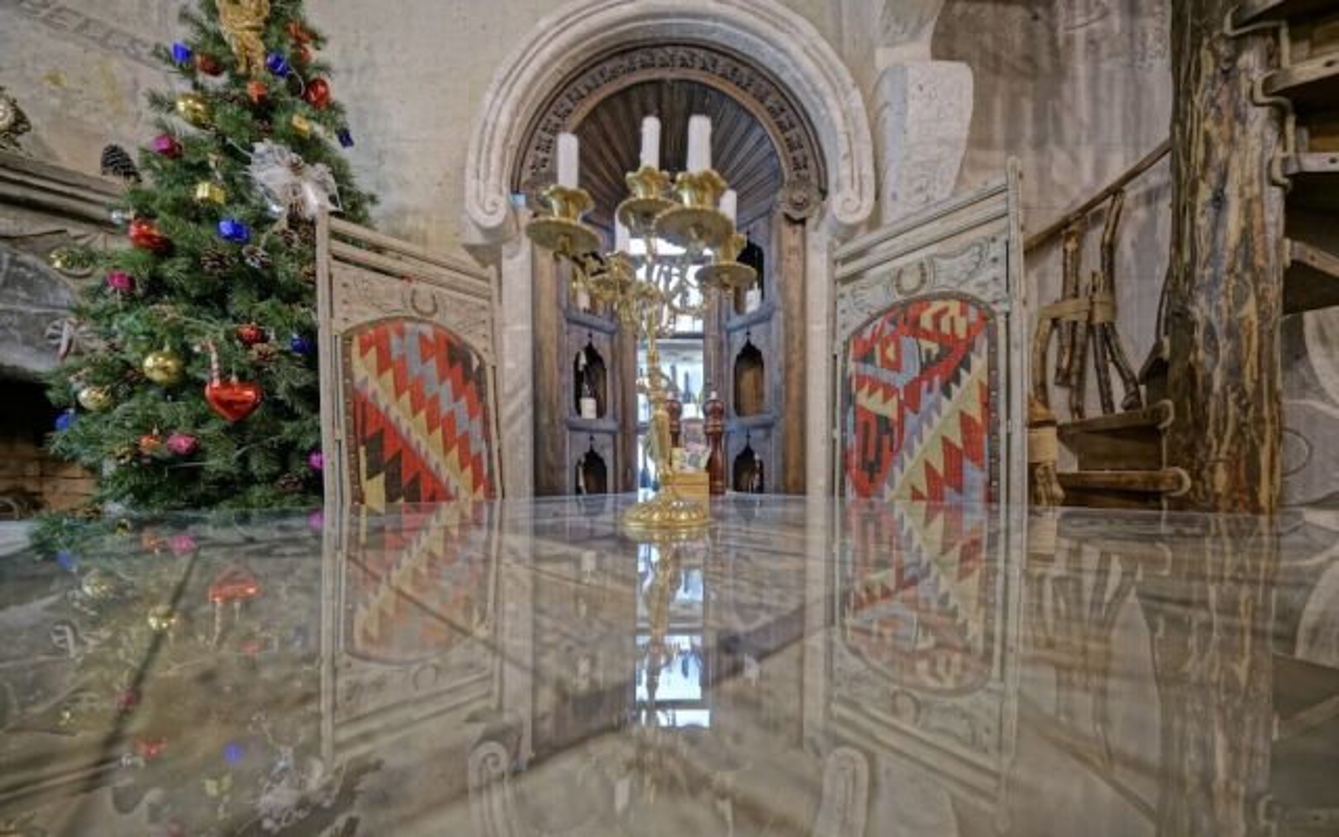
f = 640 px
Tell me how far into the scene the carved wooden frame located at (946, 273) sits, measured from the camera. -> Around 4.5 feet.
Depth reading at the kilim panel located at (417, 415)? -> It's roughly 4.8 feet from the lens.
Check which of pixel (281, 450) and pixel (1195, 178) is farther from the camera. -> Pixel (281, 450) is more distant.
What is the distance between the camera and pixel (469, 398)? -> Looks like 5.2 feet.
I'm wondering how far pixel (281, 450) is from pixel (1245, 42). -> My estimate is 9.4 feet.
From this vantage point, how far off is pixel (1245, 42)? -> Depth: 5.0 feet.
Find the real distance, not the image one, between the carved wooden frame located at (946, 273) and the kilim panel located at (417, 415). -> roughly 4.0 feet
